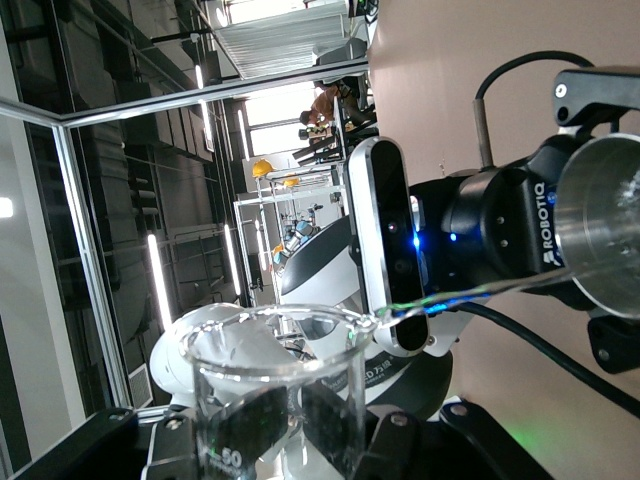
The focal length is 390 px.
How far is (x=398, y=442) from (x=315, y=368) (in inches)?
1.14

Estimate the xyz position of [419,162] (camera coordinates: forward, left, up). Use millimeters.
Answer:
(916, -231, 187)

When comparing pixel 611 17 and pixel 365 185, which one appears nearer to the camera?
pixel 365 185

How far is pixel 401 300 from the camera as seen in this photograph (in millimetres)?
235

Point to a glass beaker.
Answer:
(274, 385)

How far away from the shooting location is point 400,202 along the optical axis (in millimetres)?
240

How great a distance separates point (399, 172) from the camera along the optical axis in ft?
0.798

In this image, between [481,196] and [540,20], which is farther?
[540,20]

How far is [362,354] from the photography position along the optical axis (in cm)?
11.0

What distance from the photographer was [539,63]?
384 mm

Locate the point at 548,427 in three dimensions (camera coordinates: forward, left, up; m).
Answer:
(0.491, -0.290, -0.238)

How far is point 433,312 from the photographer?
260mm

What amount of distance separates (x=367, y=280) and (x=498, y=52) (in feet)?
1.234

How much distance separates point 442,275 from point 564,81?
13.2 cm

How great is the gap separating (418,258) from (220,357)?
0.153 metres

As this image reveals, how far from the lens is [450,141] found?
0.683 m

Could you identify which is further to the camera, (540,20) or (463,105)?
(463,105)

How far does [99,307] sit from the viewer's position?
4.676 ft
